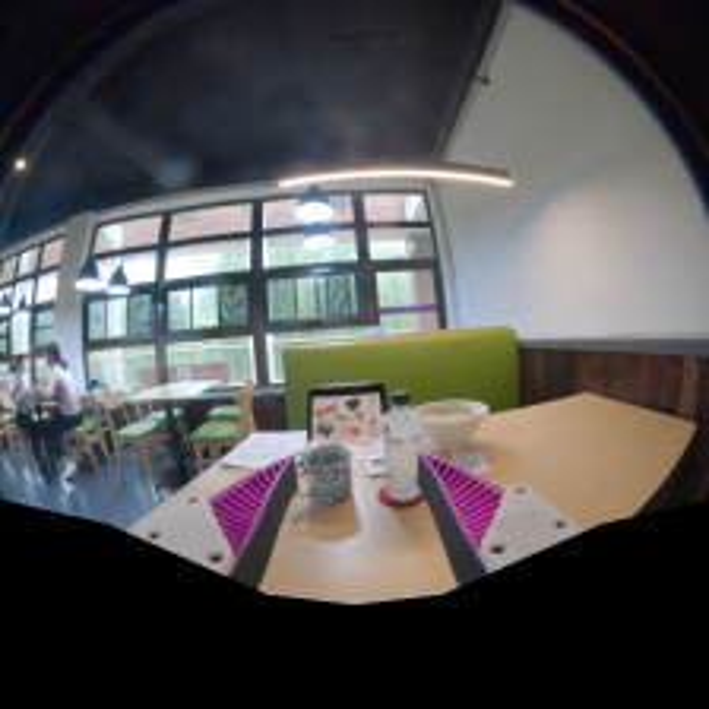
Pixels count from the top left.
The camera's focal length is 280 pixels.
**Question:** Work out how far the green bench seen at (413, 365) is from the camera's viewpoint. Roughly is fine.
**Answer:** Maybe 141 cm.

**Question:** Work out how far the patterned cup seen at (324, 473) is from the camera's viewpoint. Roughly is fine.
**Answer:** Maybe 43 cm.

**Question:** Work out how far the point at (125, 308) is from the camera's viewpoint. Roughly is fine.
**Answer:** Maybe 264 cm.

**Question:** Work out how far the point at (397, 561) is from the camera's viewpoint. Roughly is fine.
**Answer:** Maybe 27 cm.

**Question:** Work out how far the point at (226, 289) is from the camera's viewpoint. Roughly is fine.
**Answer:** Maybe 305 cm.

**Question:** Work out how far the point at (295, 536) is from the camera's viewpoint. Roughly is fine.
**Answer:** Maybe 34 cm.

